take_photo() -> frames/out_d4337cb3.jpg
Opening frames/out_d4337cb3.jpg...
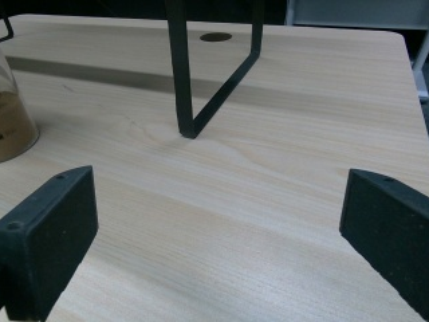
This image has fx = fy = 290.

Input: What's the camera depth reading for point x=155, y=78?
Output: 12.7 in
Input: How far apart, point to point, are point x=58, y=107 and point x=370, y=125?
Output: 10.7 in
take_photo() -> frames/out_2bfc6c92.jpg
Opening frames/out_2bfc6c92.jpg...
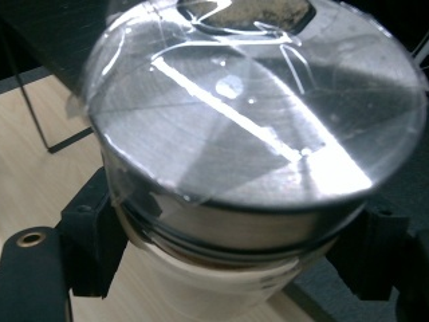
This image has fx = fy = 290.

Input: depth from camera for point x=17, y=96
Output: 21.5 in
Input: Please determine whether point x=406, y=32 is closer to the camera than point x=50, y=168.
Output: Nope
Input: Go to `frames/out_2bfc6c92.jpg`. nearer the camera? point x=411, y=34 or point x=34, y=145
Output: Point x=34, y=145
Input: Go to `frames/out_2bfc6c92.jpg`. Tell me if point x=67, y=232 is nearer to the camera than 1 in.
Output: Nope
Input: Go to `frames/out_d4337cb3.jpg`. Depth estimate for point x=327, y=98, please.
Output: 10.2 in
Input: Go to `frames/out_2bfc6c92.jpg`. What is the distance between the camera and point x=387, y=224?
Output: 2.8 in
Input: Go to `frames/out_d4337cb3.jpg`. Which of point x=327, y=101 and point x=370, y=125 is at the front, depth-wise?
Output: Point x=370, y=125
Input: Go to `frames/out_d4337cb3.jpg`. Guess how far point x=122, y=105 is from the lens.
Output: 10.7 in
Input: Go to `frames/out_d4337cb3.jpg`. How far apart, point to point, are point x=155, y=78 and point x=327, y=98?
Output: 7.1 in
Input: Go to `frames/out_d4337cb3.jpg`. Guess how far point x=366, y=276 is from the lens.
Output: 5.1 in
